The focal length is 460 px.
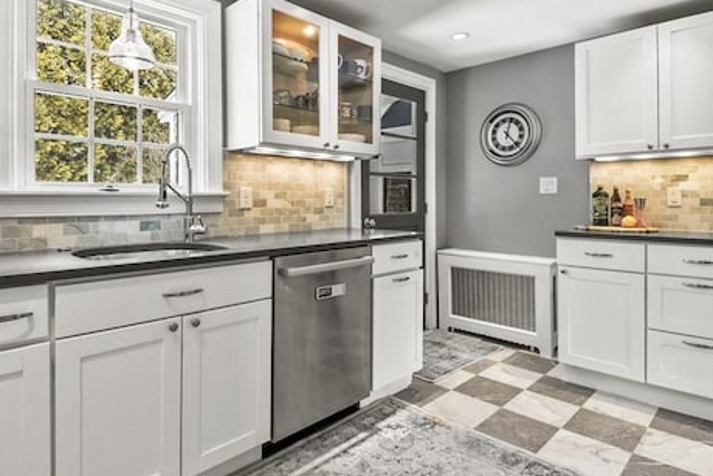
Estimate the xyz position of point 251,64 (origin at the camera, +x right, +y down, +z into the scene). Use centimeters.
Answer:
(-56, -93, 236)

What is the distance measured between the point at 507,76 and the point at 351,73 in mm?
1694

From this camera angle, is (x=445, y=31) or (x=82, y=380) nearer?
(x=82, y=380)

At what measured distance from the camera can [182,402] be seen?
1789 mm

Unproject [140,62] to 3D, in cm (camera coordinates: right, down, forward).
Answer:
(-88, -72, 181)

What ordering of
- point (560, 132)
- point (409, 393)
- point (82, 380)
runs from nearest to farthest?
point (82, 380)
point (409, 393)
point (560, 132)

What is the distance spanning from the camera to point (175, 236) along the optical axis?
2356 mm

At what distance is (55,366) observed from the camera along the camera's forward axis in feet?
4.83

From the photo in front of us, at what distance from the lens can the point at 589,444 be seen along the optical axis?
7.51ft

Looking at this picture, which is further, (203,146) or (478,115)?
(478,115)

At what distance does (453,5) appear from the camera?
2.75 meters

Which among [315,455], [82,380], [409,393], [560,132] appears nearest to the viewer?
[82,380]

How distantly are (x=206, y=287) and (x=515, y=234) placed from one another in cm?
287

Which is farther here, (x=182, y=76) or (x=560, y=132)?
(x=560, y=132)

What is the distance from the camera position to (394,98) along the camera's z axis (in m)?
3.77

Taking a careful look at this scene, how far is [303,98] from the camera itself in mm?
2624

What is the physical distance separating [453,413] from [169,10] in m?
2.66

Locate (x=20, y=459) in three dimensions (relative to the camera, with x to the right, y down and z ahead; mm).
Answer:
(-1004, 657, 1440)

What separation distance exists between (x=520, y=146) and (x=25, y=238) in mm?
3443

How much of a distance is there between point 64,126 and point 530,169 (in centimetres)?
328

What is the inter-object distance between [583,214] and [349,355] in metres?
2.22

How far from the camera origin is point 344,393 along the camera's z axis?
7.99ft

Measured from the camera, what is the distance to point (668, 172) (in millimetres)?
3041
